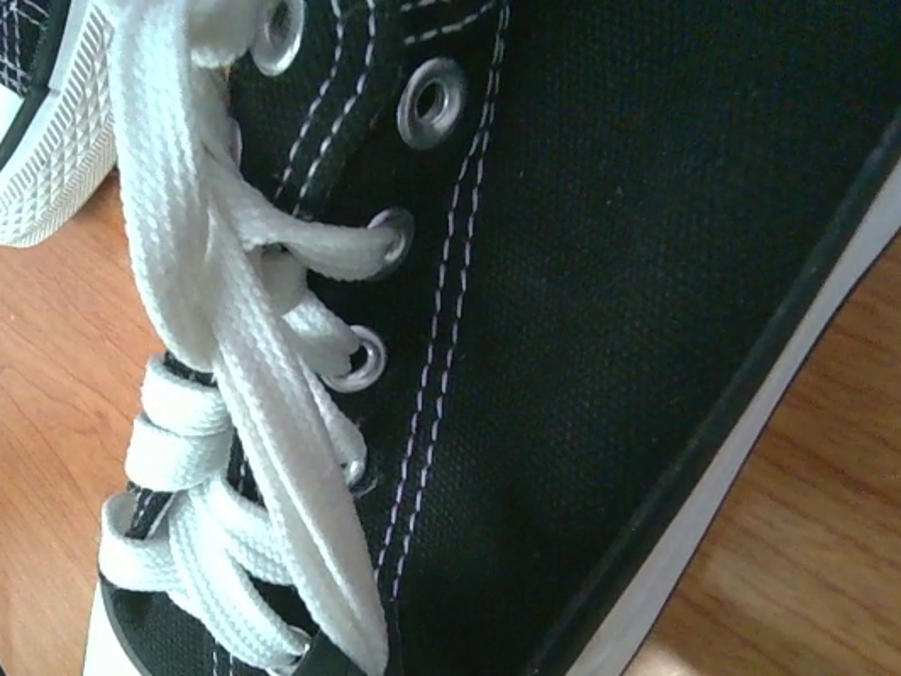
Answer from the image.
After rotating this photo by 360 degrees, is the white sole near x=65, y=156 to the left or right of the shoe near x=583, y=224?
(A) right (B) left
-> (B)
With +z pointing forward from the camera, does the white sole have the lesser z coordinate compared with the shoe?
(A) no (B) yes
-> (A)
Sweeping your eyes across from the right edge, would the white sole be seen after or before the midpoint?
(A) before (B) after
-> (B)
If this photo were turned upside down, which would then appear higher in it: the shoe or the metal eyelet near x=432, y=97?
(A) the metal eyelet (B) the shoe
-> (B)
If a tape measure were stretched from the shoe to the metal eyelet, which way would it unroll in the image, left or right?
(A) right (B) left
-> (B)
